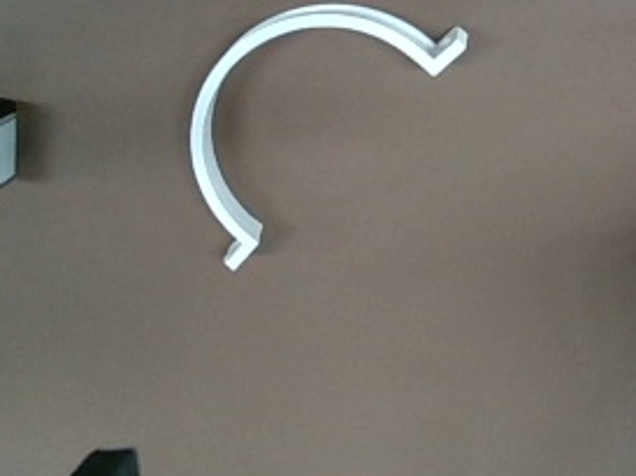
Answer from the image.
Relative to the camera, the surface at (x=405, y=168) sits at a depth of 21 in.
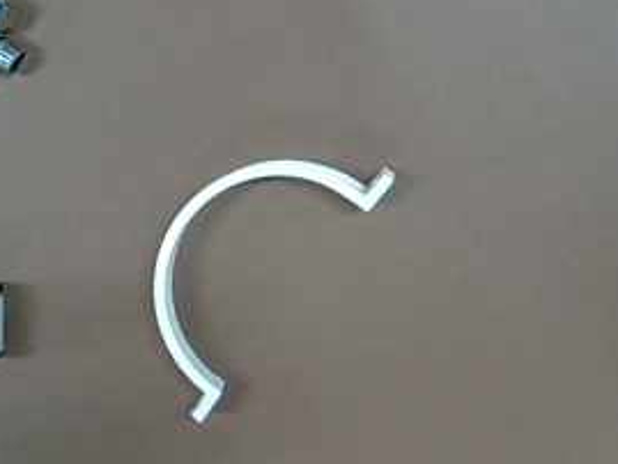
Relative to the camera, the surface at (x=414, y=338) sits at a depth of 23 in.
